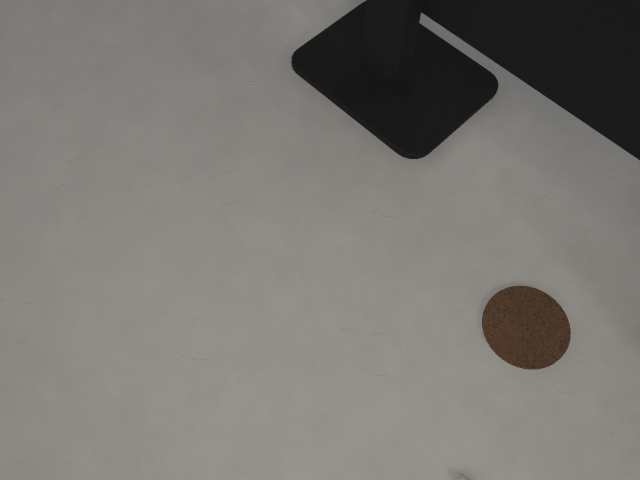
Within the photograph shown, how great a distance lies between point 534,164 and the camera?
0.686 metres

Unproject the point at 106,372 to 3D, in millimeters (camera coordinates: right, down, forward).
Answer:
(-205, 127, 575)

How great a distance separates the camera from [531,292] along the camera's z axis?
0.610 meters

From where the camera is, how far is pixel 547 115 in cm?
71.9

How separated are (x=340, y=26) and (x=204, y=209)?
308 mm

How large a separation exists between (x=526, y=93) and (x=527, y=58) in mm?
178

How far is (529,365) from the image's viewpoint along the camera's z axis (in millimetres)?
575

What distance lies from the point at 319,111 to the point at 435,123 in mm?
139

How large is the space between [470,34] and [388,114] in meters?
0.140

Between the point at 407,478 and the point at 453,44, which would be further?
the point at 453,44

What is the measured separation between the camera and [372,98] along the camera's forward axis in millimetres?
718

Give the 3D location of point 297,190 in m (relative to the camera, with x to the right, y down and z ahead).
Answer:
(-0.025, -0.055, 0.670)

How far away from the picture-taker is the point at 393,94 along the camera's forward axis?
718 mm

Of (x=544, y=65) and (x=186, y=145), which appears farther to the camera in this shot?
(x=186, y=145)

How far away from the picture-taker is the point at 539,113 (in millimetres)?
720

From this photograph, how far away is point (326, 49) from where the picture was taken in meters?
0.754

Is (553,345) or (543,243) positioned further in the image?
(543,243)

